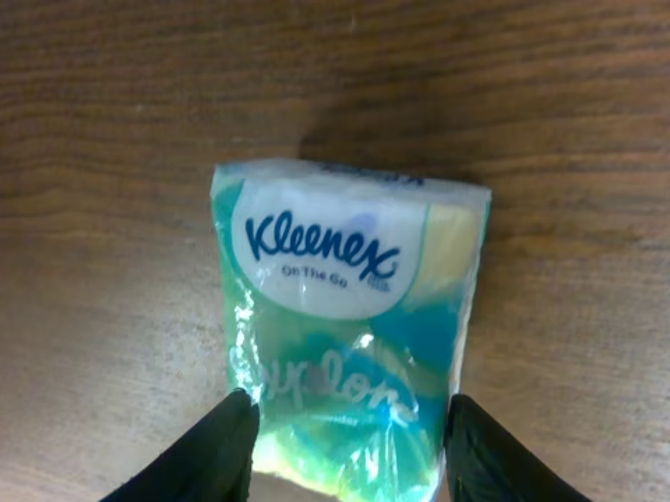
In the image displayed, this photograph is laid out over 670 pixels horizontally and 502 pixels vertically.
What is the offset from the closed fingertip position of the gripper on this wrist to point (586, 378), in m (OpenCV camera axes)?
(0.053, -0.007, 0.002)

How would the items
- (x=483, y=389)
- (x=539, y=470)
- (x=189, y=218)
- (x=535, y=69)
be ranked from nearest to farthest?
1. (x=539, y=470)
2. (x=535, y=69)
3. (x=483, y=389)
4. (x=189, y=218)

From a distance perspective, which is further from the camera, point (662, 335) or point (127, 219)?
point (127, 219)

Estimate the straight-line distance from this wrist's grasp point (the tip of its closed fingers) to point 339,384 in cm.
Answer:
1.3

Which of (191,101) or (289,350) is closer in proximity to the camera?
(289,350)

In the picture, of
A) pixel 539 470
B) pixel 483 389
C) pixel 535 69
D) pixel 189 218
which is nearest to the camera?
pixel 539 470

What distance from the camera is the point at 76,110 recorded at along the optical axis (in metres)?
0.14

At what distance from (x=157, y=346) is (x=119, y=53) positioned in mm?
94

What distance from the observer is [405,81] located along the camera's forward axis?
0.310 feet

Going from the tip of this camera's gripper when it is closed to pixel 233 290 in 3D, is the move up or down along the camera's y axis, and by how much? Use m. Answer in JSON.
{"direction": "up", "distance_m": 0.027}

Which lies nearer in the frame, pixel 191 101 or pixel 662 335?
pixel 662 335

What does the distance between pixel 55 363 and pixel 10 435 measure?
0.08m

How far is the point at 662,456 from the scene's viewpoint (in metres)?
0.10

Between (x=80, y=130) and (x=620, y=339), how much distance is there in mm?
158

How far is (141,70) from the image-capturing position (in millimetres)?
124

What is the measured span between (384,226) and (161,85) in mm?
83

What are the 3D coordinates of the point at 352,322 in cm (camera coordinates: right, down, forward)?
(0.3, 1.3, 8.2)

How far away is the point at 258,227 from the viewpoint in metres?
0.09

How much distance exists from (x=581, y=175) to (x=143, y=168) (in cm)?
11.6

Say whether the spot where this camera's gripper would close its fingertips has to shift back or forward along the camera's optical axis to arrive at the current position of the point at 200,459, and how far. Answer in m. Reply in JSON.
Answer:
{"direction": "back", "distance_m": 0.029}

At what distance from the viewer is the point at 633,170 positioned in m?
0.08

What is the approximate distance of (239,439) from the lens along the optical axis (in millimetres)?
83

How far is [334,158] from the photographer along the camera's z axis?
0.11m

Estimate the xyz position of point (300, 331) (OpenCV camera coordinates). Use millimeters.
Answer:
(-6, 15, 86)

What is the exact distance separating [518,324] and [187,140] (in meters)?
0.10

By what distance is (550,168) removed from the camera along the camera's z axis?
87mm

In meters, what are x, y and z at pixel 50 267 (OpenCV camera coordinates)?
(-0.107, 0.006, 0.173)
